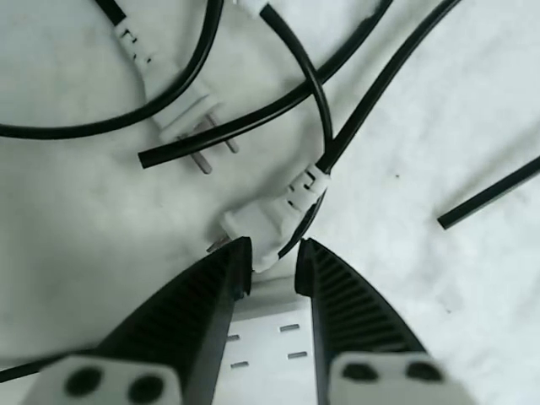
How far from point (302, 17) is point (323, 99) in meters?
0.026

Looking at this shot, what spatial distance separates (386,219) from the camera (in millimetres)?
140

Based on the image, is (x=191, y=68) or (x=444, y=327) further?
(x=444, y=327)

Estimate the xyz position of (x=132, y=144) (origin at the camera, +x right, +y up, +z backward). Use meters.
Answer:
(-0.048, 0.019, -0.137)

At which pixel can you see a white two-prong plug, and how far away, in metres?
(268, 221), 0.132 metres

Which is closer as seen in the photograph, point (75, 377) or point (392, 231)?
point (75, 377)

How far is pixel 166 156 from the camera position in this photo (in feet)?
0.387

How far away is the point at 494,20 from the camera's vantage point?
117mm

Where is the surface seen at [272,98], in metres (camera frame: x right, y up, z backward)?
(0.002, 0.033, -0.129)

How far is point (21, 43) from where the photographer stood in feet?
0.423

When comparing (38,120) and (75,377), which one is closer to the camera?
(75,377)

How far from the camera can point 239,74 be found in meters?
0.127

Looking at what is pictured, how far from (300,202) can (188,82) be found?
53 mm

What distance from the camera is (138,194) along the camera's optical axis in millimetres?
143

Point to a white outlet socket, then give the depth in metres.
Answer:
(268, 337), 0.139 metres

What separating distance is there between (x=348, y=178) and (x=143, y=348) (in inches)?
3.41

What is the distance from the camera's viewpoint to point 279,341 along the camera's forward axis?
13.9 cm

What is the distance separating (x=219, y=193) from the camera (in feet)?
0.462
